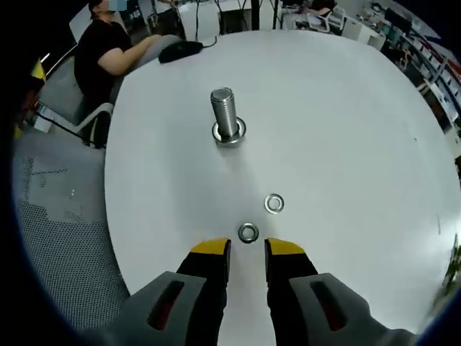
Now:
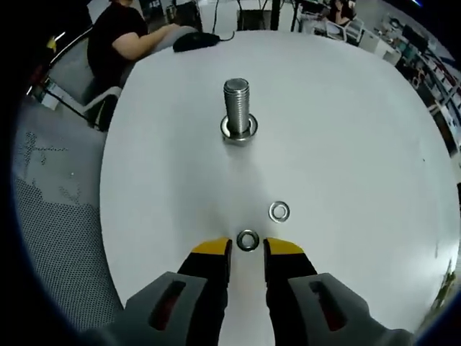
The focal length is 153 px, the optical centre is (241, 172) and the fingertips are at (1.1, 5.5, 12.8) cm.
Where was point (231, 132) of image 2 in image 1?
[222, 136]
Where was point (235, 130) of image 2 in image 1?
[225, 134]
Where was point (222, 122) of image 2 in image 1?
[213, 128]
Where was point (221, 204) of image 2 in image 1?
[220, 203]
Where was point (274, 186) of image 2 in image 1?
[268, 181]
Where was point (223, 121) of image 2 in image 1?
[214, 127]
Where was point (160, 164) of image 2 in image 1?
[159, 172]
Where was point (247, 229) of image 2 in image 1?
[247, 223]
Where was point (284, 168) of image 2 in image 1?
[275, 163]
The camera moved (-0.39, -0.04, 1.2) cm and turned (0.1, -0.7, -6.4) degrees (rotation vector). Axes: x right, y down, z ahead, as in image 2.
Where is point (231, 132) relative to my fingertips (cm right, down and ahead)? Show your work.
In image 1: (222, 136)
Lens distortion: small
Without the rotation = (222, 136) rotated by (-0.1, 0.7, 6.4) degrees = (228, 135)
Parallax in x = 228 - 231 = -3 px, too small to triangulate
Estimated depth ≈ 14.4 cm
Right of the camera = (x - centre x) · depth / focal length = (231 - 241) · 14.4 / 153 = -0.9 cm
Down from the camera = (y - centre y) · depth / focal length = (132 - 172) · 14.4 / 153 = -3.8 cm
From the fingertips = (right, down, depth) - fingertips = (-0.9, -3.8, 14.4) - (1.1, 5.5, 12.8) = (-2.0, -9.3, 1.6) cm
Is that point where the fingertips would close? no
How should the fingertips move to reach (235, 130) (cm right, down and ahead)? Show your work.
In image 1: (225, 134)
Lens distortion: small
Without the rotation = (225, 134) rotated by (-0.1, 0.7, 6.4) degrees = (231, 133)
Parallax in x = 231 - 235 = -4 px, too small to triangulate
Estimated depth ≈ 14.0 cm
Right of the camera = (x - centre x) · depth / focal length = (235 - 241) · 14.0 / 153 = -0.5 cm
Down from the camera = (y - centre y) · depth / focal length = (130 - 172) · 14.0 / 153 = -3.8 cm
From the fingertips = (right, down, depth) - fingertips = (-0.5, -3.8, 14.0) - (1.1, 5.5, 12.8) = (-1.6, -9.3, 1.2) cm
Is that point where the fingertips would close? no
